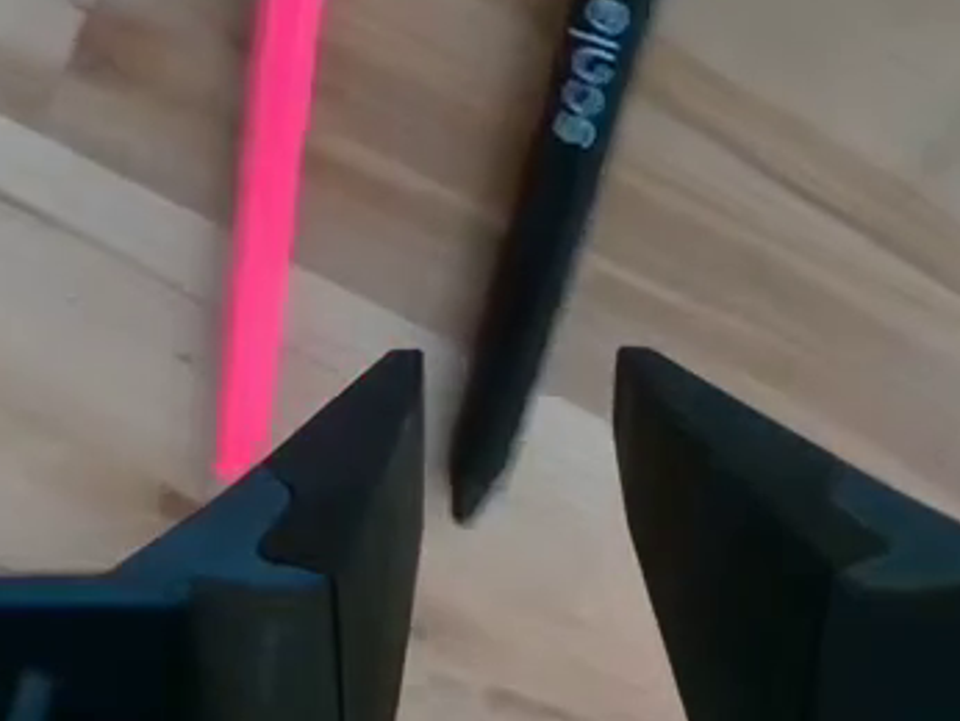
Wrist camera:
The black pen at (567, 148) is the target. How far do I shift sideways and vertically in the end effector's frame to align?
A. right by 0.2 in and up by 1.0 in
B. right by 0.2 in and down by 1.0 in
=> A.
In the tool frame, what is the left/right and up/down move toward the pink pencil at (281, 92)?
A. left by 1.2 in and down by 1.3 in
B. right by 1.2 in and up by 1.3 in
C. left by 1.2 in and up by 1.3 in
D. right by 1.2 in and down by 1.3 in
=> C.
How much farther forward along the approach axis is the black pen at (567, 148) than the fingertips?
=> 0.6 in
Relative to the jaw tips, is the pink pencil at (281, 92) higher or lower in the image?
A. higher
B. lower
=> A.
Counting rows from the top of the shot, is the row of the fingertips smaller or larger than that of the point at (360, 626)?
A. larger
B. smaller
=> B.
